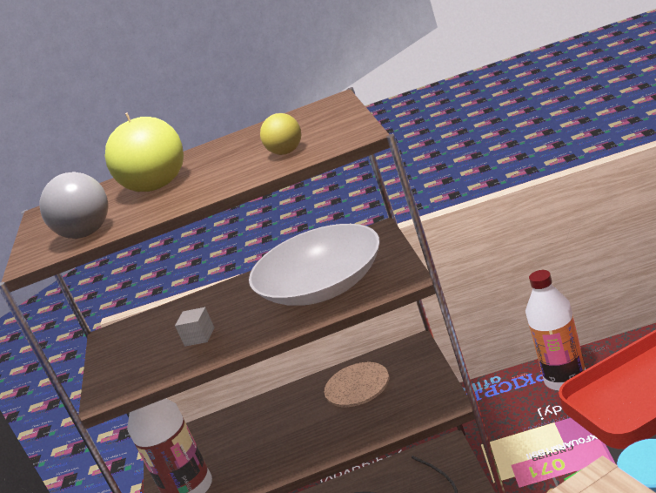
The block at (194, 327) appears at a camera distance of 103.3 centimeters.
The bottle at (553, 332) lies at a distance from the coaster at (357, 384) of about 30.7 centimeters.
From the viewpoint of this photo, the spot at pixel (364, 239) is 108.6 centimeters away.
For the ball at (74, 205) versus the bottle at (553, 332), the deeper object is the bottle.
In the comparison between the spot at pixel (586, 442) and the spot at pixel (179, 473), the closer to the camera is the spot at pixel (179, 473).
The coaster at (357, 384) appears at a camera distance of 118.0 centimeters.
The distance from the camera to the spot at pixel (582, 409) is 128.8 centimeters.
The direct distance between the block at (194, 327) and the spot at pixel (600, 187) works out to 77.1 centimeters.
